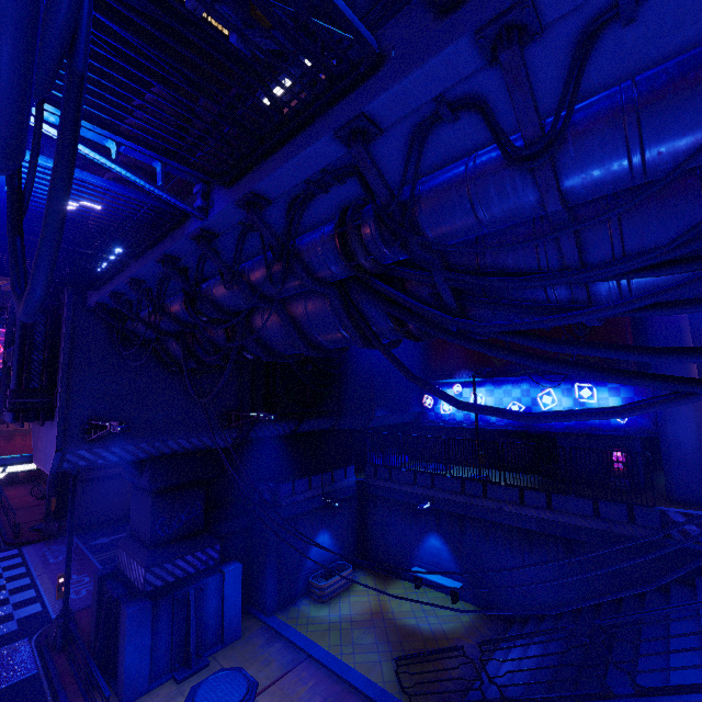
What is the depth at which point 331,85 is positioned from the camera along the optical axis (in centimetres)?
355

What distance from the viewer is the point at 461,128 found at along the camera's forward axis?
3799 mm

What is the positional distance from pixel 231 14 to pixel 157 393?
1084 centimetres

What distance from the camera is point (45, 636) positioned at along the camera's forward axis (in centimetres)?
1395

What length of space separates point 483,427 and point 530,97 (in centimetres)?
2120

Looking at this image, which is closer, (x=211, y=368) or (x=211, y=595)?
(x=211, y=368)

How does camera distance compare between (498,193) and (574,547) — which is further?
(574,547)

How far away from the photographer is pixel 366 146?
12.0ft

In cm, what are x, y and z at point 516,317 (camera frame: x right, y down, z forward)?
(232, -47, 493)

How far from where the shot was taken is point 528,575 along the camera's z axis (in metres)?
13.9

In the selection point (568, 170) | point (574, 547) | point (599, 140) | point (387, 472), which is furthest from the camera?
point (387, 472)

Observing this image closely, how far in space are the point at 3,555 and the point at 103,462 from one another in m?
19.4

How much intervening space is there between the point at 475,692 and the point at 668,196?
1390 cm

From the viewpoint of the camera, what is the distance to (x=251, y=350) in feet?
29.1

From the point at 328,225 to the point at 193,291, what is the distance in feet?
11.3

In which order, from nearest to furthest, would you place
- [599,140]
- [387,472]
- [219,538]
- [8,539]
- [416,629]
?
[599,140] < [416,629] < [219,538] < [387,472] < [8,539]

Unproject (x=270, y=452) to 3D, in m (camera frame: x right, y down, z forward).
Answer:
(-4.13, 5.20, 18.00)

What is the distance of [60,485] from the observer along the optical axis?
27984mm

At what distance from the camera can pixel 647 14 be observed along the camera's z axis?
267cm

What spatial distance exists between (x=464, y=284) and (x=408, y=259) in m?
1.20

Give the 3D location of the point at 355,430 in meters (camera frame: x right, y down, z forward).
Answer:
(0.32, 5.21, 23.00)

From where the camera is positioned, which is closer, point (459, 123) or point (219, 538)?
point (459, 123)

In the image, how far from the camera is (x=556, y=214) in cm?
345
